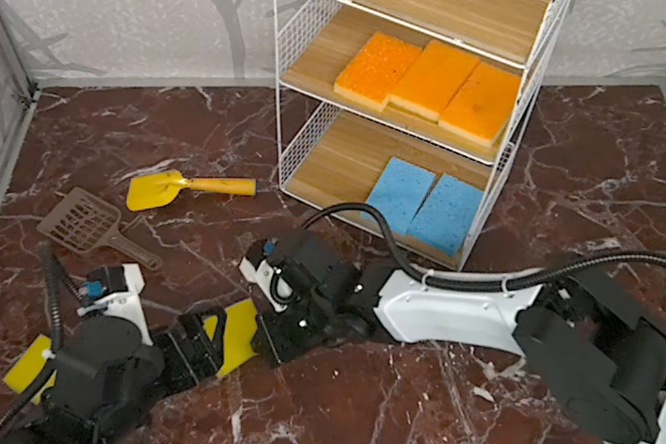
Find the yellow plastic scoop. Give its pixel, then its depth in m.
(153, 188), 1.077 m
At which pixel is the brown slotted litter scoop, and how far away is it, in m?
(81, 219), 1.054 m
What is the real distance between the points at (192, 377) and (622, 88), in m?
0.930
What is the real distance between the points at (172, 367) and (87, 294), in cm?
11.0
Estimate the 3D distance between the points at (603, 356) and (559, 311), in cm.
4.6
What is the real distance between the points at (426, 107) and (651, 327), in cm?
37.8
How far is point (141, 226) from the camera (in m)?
1.052
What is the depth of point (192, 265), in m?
1.008
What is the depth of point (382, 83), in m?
0.865
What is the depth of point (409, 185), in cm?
106.7
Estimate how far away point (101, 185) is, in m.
1.097
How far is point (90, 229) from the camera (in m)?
1.043
